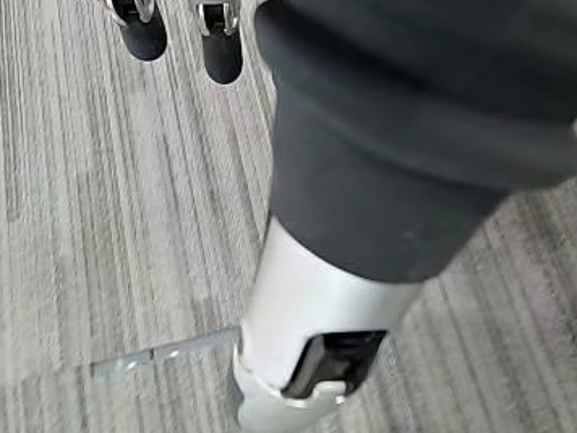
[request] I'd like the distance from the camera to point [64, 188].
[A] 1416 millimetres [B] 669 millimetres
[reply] [B]
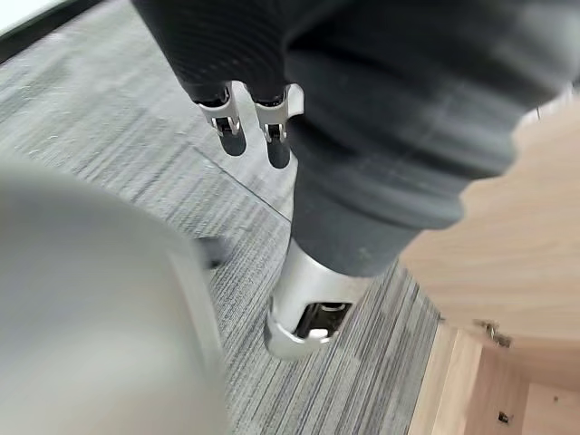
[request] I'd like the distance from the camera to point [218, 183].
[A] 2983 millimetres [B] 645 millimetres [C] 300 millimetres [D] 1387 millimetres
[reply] [B]
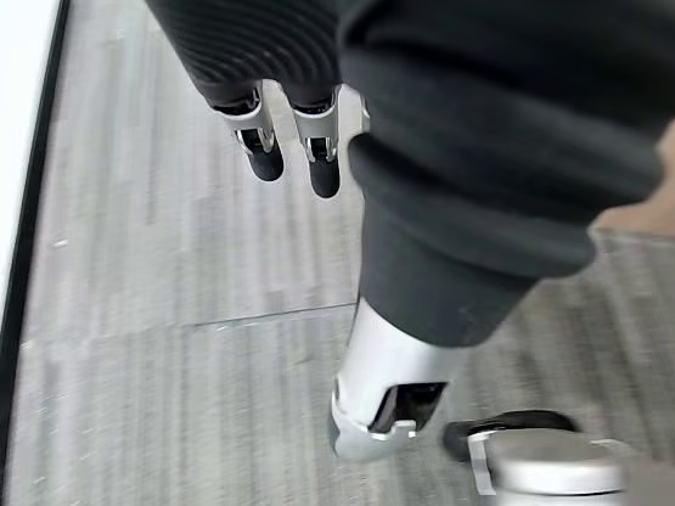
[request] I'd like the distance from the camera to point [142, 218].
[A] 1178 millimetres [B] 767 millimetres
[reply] [B]
